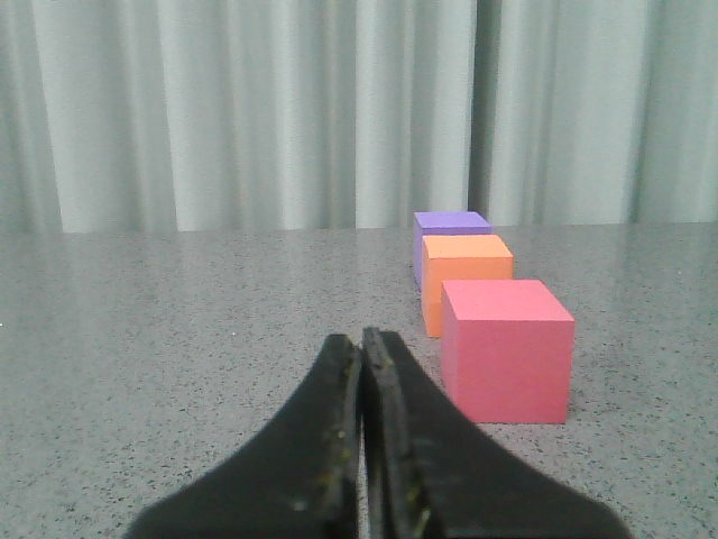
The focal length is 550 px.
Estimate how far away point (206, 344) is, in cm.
39.3
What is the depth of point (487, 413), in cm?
29.7
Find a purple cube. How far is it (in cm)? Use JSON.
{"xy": [430, 224], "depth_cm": 48.5}
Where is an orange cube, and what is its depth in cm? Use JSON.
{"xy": [452, 257], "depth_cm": 38.2}
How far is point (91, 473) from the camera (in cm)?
26.2
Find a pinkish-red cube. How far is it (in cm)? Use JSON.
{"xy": [507, 343], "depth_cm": 28.4}
